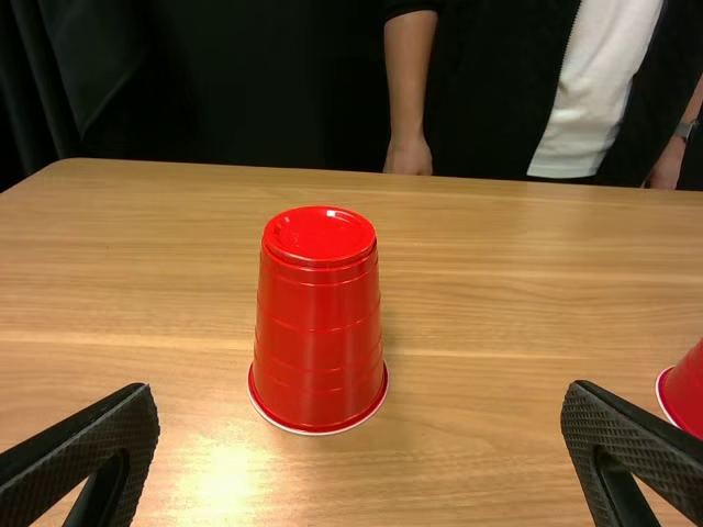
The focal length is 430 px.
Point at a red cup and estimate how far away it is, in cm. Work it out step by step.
Pixel: (319, 376)
Edge pixels: (317, 206), (317, 434)
Size in pixels = 434 − 206 = 228 px
Physical size ≈ 13.6 cm
Distance from the camera = focal length × physical size ÷ size in pixels = 430 × 13.6 ÷ 228 = 25.6 cm
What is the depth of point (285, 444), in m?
0.252
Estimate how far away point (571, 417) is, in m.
0.079
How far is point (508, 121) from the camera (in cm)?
62.2
